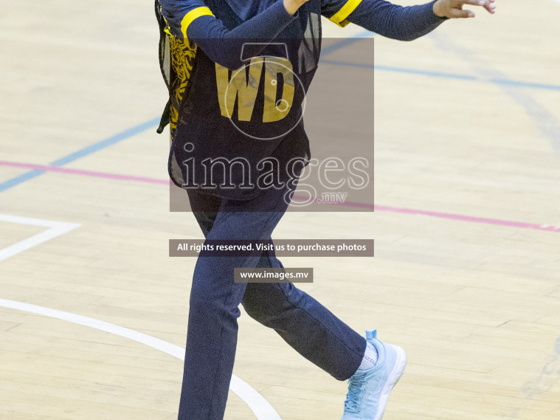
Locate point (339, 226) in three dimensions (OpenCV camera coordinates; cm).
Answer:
(28, 8, 1619)

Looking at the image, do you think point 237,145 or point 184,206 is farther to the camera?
point 184,206

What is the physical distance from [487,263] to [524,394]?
2.31m

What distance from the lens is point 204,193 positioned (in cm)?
1112

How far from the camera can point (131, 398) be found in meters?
12.9

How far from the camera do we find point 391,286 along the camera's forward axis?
48.3 ft

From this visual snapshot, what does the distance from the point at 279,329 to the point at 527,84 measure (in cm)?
789

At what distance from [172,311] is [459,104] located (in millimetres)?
4898

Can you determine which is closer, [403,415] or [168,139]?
[403,415]

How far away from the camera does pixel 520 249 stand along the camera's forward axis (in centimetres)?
1537

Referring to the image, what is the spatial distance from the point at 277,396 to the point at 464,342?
44.8 inches

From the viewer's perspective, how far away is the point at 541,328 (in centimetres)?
1392

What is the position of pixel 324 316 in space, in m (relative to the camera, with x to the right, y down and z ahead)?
(0.15, 0.37, 11.76)

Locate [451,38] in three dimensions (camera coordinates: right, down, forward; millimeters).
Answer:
(1065, -1069, 21114)

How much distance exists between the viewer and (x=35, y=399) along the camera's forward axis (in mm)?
12822

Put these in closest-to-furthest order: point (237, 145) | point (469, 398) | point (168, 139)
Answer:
point (237, 145)
point (469, 398)
point (168, 139)

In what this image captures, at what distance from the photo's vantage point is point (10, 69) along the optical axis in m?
19.9

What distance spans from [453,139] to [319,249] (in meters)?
2.56

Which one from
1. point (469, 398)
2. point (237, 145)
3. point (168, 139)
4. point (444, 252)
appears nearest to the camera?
point (237, 145)

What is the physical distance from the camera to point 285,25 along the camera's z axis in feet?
33.8

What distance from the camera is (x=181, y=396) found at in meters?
11.3

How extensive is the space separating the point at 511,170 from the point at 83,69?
3713 mm

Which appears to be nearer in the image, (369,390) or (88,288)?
(369,390)
